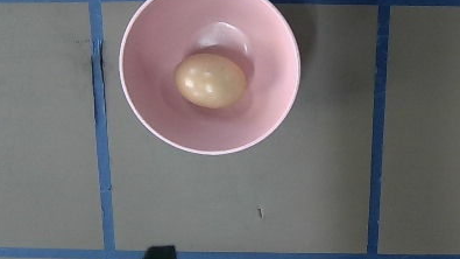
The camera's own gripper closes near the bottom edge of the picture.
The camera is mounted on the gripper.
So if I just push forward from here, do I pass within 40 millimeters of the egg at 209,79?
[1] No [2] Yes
[1] No
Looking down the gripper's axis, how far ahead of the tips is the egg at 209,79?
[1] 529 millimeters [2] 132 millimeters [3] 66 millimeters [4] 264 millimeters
[4] 264 millimeters
